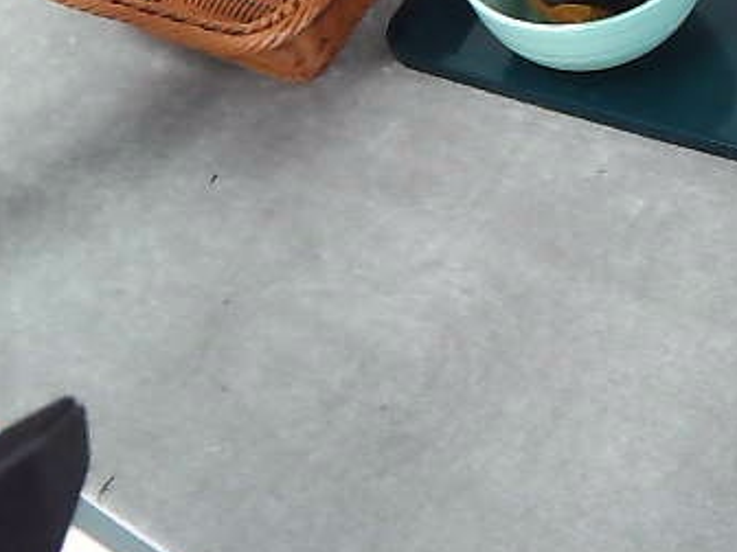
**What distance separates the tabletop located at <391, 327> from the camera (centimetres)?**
About 42.3 cm.

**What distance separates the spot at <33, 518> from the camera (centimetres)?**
About 11.5 cm.

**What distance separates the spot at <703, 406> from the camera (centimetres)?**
About 36.1 cm.

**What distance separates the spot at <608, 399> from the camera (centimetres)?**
About 37.4 cm.

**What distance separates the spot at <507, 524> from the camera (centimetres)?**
About 36.4 cm.

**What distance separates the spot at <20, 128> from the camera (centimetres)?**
About 57.8 cm.

